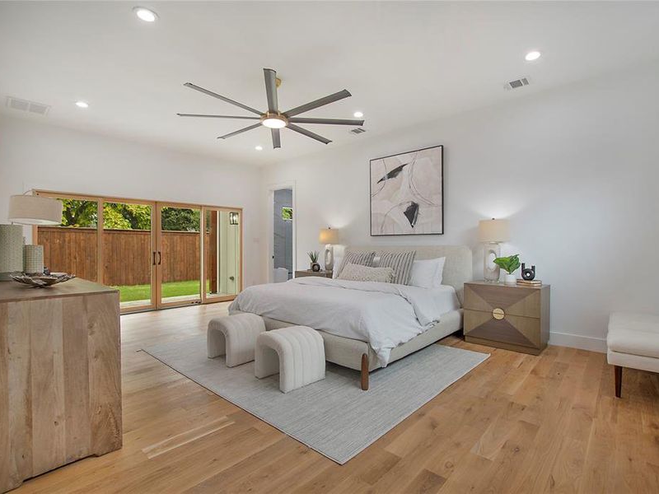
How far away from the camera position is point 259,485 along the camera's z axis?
1.68 metres

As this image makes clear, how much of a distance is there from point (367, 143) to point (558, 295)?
3581 millimetres

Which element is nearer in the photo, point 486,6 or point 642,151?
point 486,6

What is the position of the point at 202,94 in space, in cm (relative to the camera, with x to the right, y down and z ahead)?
(-148, -179, 404)

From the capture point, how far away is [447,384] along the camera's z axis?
2810 millimetres

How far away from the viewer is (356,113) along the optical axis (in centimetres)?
460

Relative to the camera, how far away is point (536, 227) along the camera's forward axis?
3961 millimetres

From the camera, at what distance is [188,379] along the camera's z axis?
3.01m

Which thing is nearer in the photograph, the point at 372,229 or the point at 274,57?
the point at 274,57

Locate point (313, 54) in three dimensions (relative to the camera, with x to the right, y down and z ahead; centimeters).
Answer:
(-14, -179, 318)

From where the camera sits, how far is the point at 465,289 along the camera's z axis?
402 cm

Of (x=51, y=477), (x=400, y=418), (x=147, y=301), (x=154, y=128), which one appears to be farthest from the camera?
(x=147, y=301)

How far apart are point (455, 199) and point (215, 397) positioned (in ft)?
12.4

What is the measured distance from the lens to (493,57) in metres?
3.16

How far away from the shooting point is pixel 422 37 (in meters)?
2.89

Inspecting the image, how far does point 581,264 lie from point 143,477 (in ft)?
14.0

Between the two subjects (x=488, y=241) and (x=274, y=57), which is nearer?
(x=274, y=57)

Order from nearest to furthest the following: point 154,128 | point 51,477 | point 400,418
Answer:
point 51,477
point 400,418
point 154,128

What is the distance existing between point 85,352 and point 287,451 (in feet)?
4.07

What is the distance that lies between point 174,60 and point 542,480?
167 inches

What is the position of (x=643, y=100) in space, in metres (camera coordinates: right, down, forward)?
(3.14, -1.46, 3.31)

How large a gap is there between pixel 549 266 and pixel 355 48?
3.18 meters

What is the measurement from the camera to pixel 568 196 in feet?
12.2
